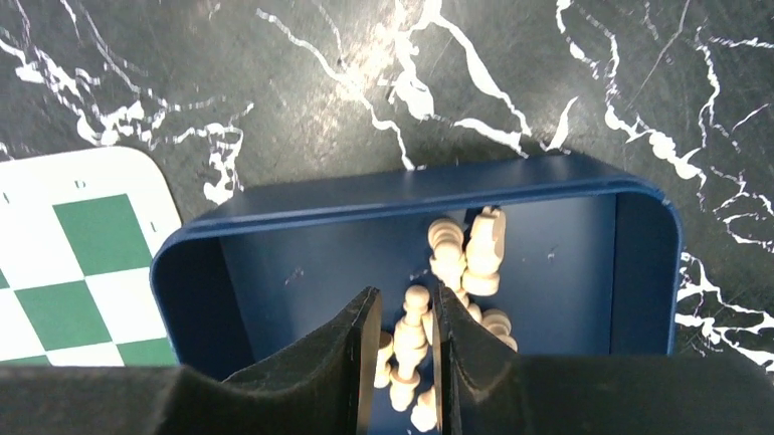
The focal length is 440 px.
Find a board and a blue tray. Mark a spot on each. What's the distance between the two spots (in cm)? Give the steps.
Board: at (89, 218), depth ≈ 19.8 cm
Blue tray: at (261, 268), depth ≈ 20.7 cm
Gap in the image plane ≈ 8.0 cm
Depth gap = 20.7 − 19.8 = 0.9 cm
Total distance = √(gap in the image plane² + depth gap²) = √(8.0² + 0.9²) = 8.1 cm
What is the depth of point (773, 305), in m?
0.219
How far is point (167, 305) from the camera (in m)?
0.153
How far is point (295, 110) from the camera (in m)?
0.184
